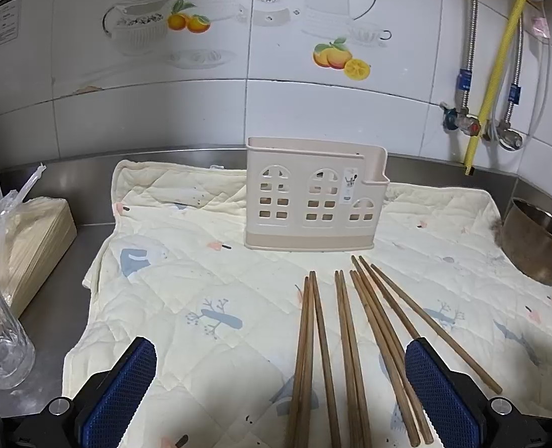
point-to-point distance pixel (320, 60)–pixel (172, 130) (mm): 258
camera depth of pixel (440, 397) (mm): 72
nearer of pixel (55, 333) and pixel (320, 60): pixel (55, 333)
